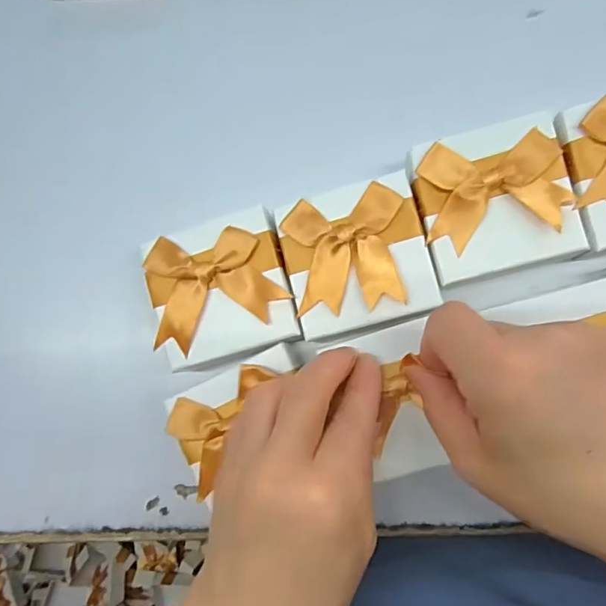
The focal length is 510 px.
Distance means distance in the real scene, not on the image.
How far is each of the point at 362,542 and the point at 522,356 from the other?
0.10 m

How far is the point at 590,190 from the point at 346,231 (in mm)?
115

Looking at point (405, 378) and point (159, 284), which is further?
point (159, 284)

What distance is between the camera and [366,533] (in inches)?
8.04

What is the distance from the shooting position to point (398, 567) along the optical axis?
0.28 metres

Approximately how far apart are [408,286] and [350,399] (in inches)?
2.44

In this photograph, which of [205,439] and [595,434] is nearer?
[595,434]

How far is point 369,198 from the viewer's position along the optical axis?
9.78 inches

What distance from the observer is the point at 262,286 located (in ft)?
0.84

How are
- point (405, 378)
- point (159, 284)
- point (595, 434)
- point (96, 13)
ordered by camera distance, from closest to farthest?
point (595, 434) → point (405, 378) → point (159, 284) → point (96, 13)

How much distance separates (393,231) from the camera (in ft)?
0.81

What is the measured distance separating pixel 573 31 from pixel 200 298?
9.35 inches

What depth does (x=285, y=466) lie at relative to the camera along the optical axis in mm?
195

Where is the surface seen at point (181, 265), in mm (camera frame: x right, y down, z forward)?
(-61, -18, 258)

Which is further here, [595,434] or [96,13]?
[96,13]

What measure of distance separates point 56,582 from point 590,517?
3.402ft

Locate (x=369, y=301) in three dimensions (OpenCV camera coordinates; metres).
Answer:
(0.032, 0.000, 0.245)

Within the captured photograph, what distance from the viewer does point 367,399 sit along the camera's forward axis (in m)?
0.23

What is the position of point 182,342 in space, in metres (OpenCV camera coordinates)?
(-0.061, 0.020, 0.259)

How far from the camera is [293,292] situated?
0.838 feet

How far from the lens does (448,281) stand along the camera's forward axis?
0.805ft

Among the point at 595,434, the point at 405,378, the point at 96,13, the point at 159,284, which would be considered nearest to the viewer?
the point at 595,434

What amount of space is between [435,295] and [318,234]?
2.49 inches
